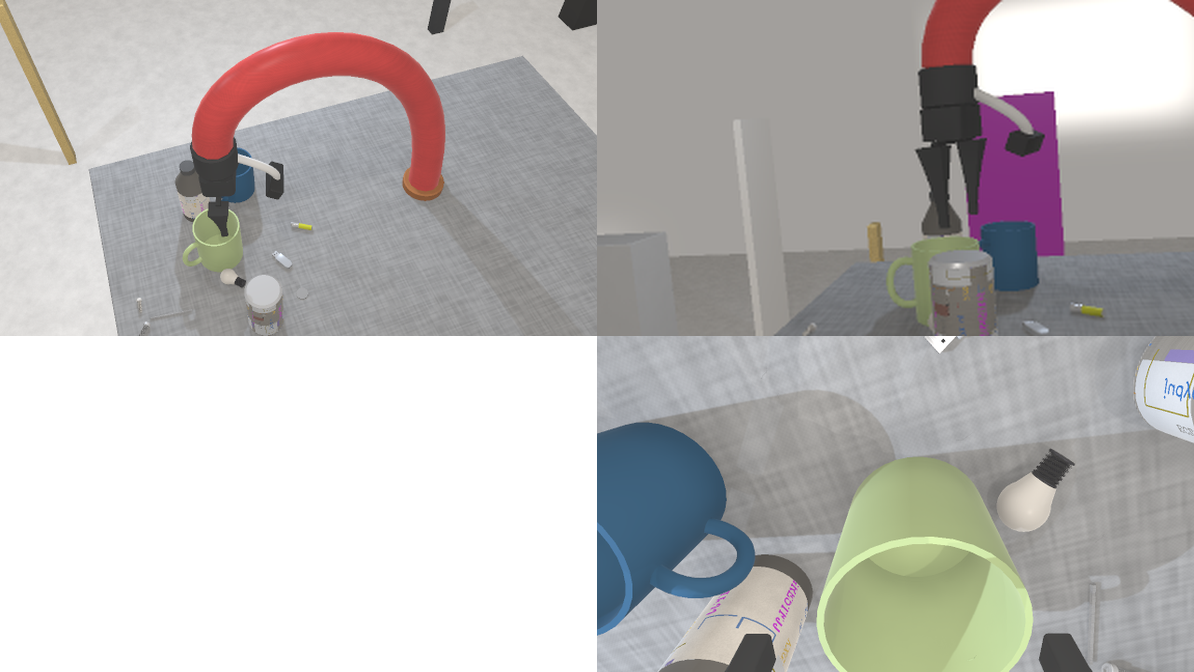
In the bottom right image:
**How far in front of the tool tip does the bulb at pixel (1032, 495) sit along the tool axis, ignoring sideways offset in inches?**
The bulb at pixel (1032, 495) is 4.0 inches ahead.

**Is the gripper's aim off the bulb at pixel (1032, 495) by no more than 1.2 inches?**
No.

